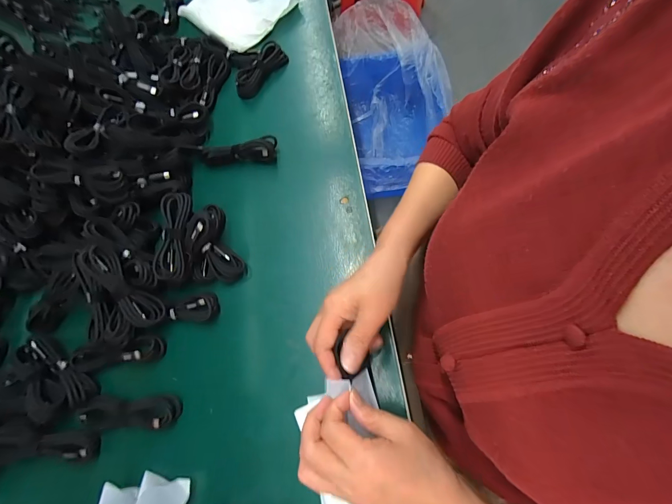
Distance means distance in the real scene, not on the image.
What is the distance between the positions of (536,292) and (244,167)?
41.7 cm

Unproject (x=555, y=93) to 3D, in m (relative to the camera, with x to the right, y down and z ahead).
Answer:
(0.139, -0.101, 0.201)

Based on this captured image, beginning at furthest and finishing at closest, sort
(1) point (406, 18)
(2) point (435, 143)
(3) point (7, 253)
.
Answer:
(1) point (406, 18) → (3) point (7, 253) → (2) point (435, 143)

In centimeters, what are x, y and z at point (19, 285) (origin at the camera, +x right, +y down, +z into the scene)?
(-43.3, 4.6, 43.4)

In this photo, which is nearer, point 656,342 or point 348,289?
point 656,342

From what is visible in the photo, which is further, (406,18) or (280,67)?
(406,18)

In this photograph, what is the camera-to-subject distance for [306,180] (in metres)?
0.465

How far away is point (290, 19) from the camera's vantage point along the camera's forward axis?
596 mm

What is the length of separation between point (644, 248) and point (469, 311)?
0.105 m

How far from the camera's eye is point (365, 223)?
1.392 ft

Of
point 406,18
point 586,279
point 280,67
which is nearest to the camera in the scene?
point 586,279

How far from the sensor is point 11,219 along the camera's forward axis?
1.371 feet

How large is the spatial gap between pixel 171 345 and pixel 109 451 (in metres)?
0.129

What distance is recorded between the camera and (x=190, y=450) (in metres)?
0.353

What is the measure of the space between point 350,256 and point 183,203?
0.221 m

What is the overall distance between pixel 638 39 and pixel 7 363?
2.186 ft

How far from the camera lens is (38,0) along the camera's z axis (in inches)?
25.94

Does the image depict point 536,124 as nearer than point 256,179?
Yes

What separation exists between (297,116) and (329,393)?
1.337 ft

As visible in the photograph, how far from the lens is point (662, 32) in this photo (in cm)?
16.2

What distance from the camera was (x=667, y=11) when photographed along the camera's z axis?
0.160m

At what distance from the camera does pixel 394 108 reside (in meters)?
1.467

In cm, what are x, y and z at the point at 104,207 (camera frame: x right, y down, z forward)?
(-31.0, -6.0, 42.4)
